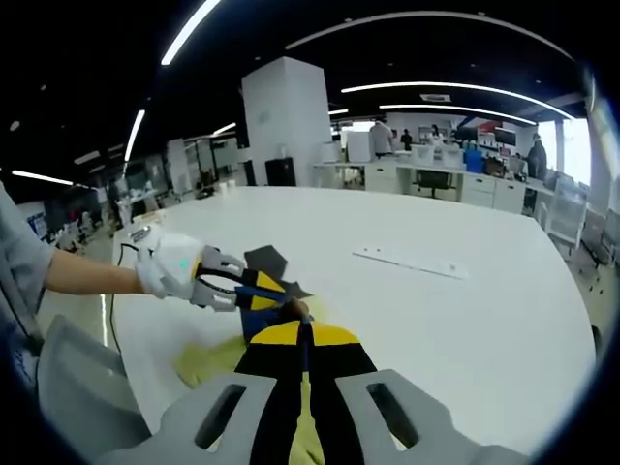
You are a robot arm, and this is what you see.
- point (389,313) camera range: 0.31 m.
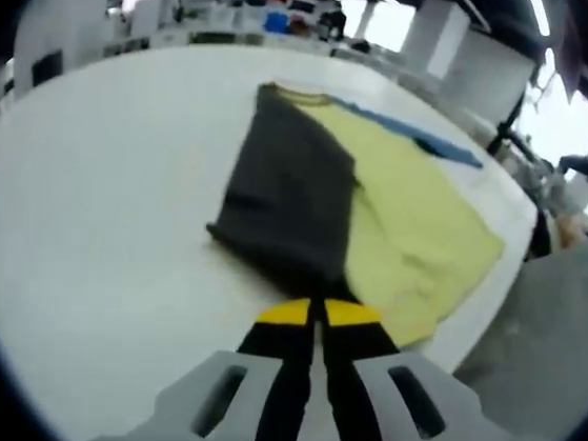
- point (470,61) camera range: 2.74 m.
